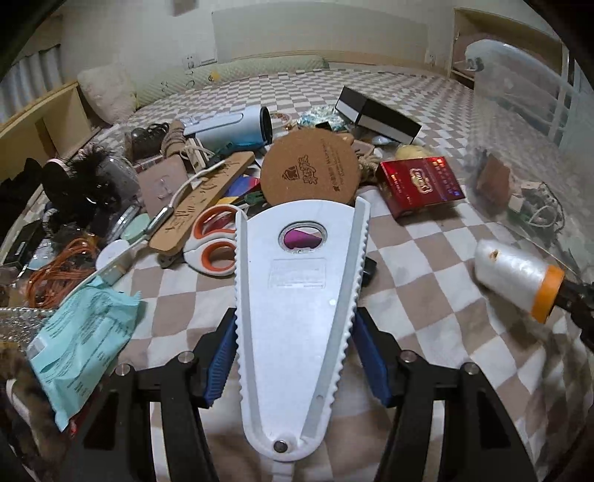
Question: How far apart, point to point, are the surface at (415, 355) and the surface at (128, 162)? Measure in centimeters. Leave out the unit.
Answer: 37

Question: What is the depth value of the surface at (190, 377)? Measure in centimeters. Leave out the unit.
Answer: 7

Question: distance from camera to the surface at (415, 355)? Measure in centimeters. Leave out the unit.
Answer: 7

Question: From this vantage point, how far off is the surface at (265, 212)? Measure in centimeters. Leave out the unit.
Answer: 16

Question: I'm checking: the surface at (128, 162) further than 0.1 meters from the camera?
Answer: Yes.

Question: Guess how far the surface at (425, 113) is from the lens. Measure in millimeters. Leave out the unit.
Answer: 426

